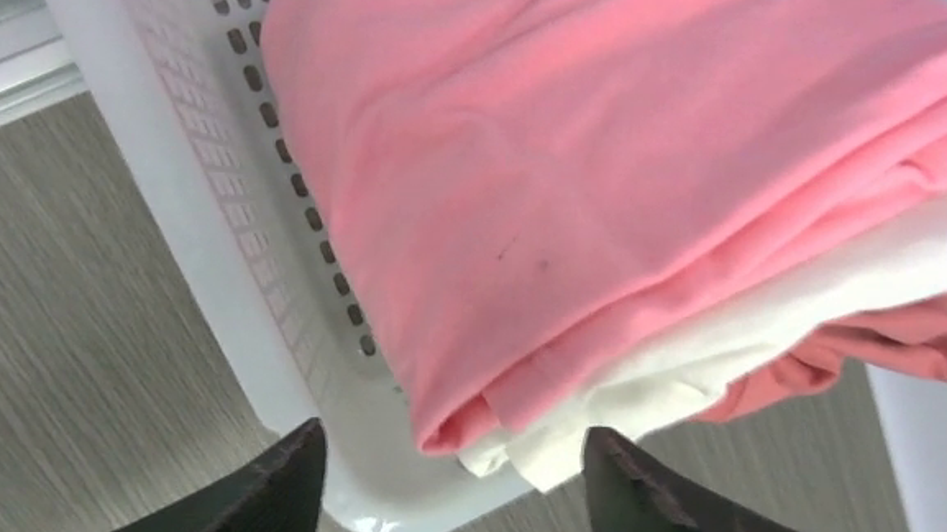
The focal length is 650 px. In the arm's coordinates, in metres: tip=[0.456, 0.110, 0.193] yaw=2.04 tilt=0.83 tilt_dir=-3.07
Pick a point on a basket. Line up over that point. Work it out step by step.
Basket: pixel (161, 35)
Spot straight below the gripper: (402, 404)
Gap right in the picture ≈ -0.061 m
Gap up in the picture ≈ 0.114 m
Picture right, in the arm's axes = (cos(yaw), sin(yaw)) = (cos(2.04), sin(2.04)) = (-0.452, 0.892)
Picture up, in the arm's axes = (-sin(yaw), cos(yaw)) = (-0.892, -0.452)
Move = gap right * picture right + gap up * picture up = -0.061 * (-0.452, 0.892) + 0.114 * (-0.892, -0.452) = (-0.074, -0.106) m
New position = tip + move = (0.456, 0.110) + (-0.074, -0.106) = (0.382, 0.004) m
Distance to move = sqrt((-0.074)^2 + (-0.106)^2) = 0.129 m
Lined up to begin with (within 0.02 m)? 0.129 >= 0.02, so no
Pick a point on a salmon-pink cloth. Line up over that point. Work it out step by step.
Salmon-pink cloth: pixel (555, 158)
Spot straight below the gripper: (402, 404)
Gap right in the picture ≈ 0.048 m
Gap up in the picture ≈ 0.073 m
Picture right, in the arm's axes = (cos(yaw), sin(yaw)) = (cos(2.04), sin(2.04)) = (-0.452, 0.892)
Picture up, in the arm's axes = (-sin(yaw), cos(yaw)) = (-0.892, -0.452)
Move = gap right * picture right + gap up * picture up = 0.048 * (-0.452, 0.892) + 0.073 * (-0.892, -0.452) = (-0.087, 0.010) m
New position = tip + move = (0.456, 0.110) + (-0.087, 0.010) = (0.369, 0.120) m
Distance to move = sqrt((-0.087)^2 + 0.010^2) = 0.088 m
Lined up to begin with (within 0.02 m)? 0.088 >= 0.02, so no
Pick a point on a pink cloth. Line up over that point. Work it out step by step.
Pink cloth: pixel (926, 340)
Spot straight below the gripper: (402, 404)
Gap right in the picture ≈ 0.206 m
Gap up in the picture ≈ 0.012 m
Picture right, in the arm's axes = (cos(yaw), sin(yaw)) = (cos(2.04), sin(2.04)) = (-0.452, 0.892)
Picture up, in the arm's axes = (-sin(yaw), cos(yaw)) = (-0.892, -0.452)
Move = gap right * picture right + gap up * picture up = 0.206 * (-0.452, 0.892) + 0.012 * (-0.892, -0.452) = (-0.104, 0.178) m
New position = tip + move = (0.456, 0.110) + (-0.104, 0.178) = (0.352, 0.288) m
Distance to move = sqrt((-0.104)^2 + 0.178^2) = 0.206 m
Lined up to begin with (within 0.02 m)? 0.206 >= 0.02, so no
